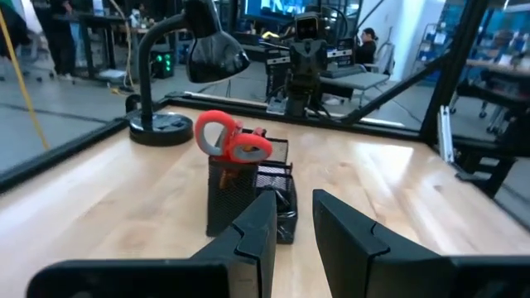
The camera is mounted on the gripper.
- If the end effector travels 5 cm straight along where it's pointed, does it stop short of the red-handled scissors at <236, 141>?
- Yes.
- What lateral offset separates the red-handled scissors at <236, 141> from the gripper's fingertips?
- The lateral shift required before the jaws line up with the red-handled scissors at <236, 141> is 3.8 cm to the left.
